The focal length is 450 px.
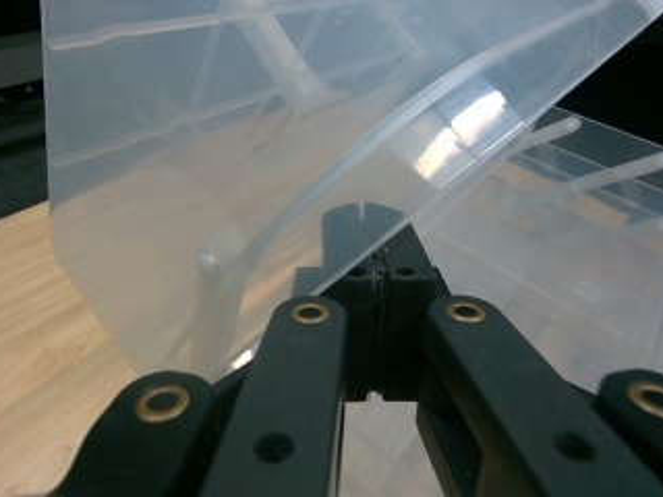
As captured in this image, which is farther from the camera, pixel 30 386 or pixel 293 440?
pixel 30 386

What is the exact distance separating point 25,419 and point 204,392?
0.997 feet

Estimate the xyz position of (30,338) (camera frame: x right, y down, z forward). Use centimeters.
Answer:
(-22.5, 6.7, 33.1)

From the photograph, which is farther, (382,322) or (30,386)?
(30,386)

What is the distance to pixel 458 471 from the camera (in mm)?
70

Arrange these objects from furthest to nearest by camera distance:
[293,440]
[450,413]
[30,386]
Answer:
1. [30,386]
2. [450,413]
3. [293,440]

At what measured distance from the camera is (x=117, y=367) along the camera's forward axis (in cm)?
32.3

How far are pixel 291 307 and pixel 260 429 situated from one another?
0.096 ft

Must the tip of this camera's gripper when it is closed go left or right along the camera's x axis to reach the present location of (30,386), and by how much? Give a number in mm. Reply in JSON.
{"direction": "left", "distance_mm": 216}

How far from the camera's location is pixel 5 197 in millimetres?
1388

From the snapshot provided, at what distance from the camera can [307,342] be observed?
0.07m

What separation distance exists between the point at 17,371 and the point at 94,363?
0.164ft

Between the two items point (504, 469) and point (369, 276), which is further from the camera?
point (369, 276)

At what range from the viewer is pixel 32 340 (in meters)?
0.33

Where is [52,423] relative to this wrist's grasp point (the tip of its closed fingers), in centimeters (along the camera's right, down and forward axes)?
(-19.0, 11.2, 17.7)

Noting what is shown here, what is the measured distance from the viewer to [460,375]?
0.07m

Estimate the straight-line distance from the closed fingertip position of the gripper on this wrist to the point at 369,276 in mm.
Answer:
22

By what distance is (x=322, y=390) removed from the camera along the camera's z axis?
60 mm

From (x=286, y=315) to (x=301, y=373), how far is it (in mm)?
16

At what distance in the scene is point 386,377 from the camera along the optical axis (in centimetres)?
9.2

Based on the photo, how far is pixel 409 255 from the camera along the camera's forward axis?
0.10 metres

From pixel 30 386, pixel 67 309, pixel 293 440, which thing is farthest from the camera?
pixel 67 309

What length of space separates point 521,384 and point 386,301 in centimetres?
3.3

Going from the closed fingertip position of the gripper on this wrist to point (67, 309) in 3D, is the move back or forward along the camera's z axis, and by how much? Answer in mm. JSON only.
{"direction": "forward", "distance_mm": 242}

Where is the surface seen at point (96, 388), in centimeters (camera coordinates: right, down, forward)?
(-16.4, 9.7, 30.9)

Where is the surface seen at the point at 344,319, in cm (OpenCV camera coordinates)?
(0.2, 1.2, 7.7)
